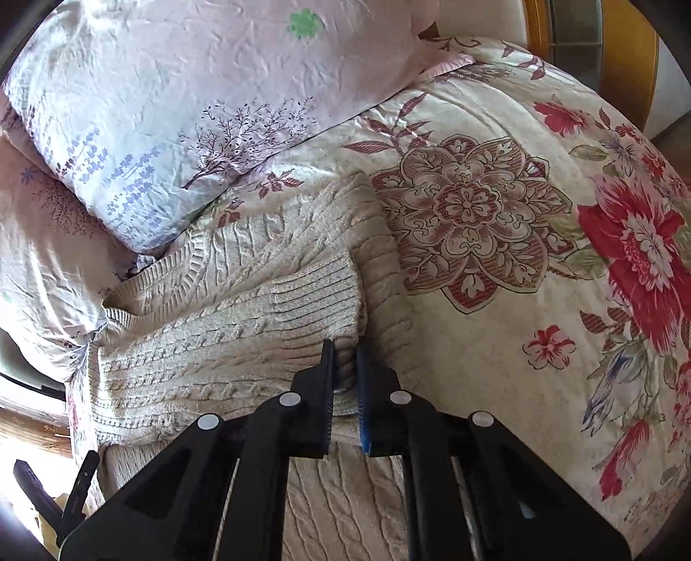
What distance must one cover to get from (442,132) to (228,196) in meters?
0.21

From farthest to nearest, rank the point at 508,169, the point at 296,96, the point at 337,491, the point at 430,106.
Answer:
the point at 430,106
the point at 296,96
the point at 508,169
the point at 337,491

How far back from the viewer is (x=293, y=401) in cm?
7.5

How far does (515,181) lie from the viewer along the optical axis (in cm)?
14.1

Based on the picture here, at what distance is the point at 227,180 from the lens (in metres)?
0.24

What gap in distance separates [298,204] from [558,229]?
176 mm

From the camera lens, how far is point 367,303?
12.4cm

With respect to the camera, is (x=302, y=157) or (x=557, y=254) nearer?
(x=557, y=254)

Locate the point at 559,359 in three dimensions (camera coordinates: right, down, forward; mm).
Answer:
(106, 39, 96)

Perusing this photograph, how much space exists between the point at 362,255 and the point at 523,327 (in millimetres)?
92

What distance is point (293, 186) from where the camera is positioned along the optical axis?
0.703 feet

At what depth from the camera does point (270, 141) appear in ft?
0.69

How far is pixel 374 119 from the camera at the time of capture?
21.3cm

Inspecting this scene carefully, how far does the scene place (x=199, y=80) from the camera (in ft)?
0.41

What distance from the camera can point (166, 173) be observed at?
185 mm

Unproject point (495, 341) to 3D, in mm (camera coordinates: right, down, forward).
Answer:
(75, 30, 115)

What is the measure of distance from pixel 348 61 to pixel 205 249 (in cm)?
20.3

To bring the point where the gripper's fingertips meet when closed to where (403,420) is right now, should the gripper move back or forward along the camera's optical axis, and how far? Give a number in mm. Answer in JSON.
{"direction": "back", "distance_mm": 60}

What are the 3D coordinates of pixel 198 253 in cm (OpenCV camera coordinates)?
(-14.1, -2.5, 22.8)

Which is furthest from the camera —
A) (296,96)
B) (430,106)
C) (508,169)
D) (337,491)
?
(430,106)

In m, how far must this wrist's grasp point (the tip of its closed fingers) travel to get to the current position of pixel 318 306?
0.03

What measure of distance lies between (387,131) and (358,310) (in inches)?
6.48

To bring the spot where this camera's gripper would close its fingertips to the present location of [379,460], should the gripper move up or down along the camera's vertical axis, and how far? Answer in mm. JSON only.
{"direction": "down", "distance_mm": 50}

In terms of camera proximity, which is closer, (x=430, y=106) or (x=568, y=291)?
(x=568, y=291)

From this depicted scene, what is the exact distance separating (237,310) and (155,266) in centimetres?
18.1

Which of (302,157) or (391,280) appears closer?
(391,280)

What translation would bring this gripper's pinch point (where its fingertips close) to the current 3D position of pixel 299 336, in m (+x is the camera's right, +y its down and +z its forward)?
(-0.024, -0.008, 0.002)
